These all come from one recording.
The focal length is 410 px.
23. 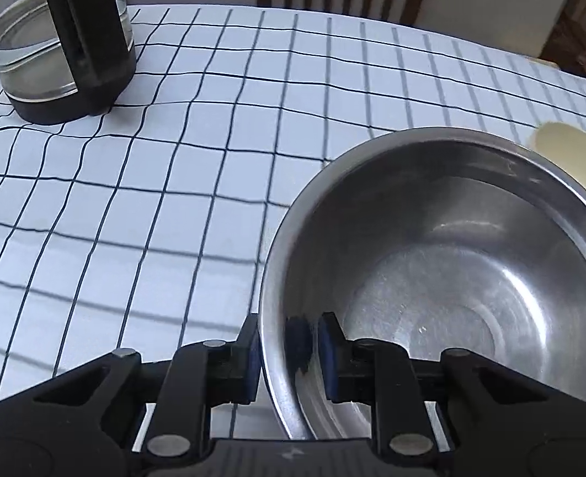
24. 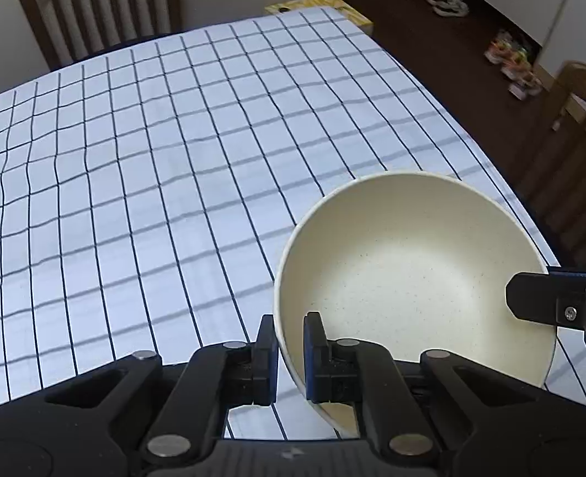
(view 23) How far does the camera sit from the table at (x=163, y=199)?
Roughly 28.1 centimeters from the viewpoint.
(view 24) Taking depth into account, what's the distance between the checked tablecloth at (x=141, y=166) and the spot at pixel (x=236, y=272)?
16.3 centimeters or so.
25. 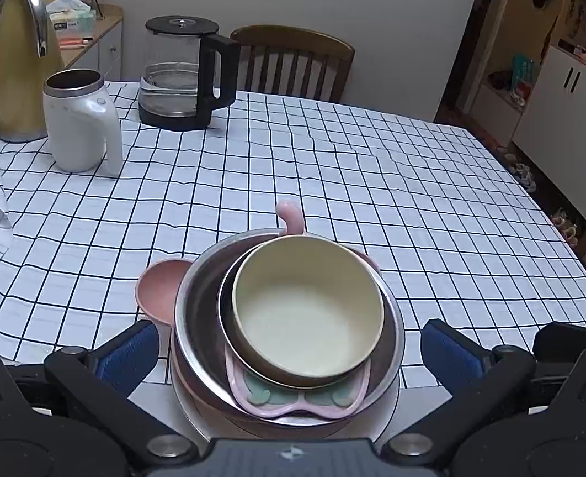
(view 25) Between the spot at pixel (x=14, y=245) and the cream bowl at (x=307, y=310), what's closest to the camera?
Should be the cream bowl at (x=307, y=310).
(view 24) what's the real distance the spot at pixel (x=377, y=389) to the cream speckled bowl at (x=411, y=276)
Around 10.9 centimeters.
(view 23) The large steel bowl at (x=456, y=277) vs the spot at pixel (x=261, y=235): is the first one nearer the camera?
yes
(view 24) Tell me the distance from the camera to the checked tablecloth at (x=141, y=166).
The camera is 41.4 centimeters from the checked tablecloth at (x=141, y=166).
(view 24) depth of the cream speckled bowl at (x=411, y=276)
The cream speckled bowl at (x=411, y=276) sits about 18.2 centimeters away.
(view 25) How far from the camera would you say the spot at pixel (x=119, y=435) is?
Around 6.2 centimeters.
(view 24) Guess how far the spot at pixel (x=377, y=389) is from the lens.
The camera is 8.0 centimeters from the spot at pixel (x=377, y=389).
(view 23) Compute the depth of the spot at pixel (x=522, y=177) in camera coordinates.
Approximately 18.6 centimeters.
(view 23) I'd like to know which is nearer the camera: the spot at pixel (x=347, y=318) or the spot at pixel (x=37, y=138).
The spot at pixel (x=347, y=318) is nearer.
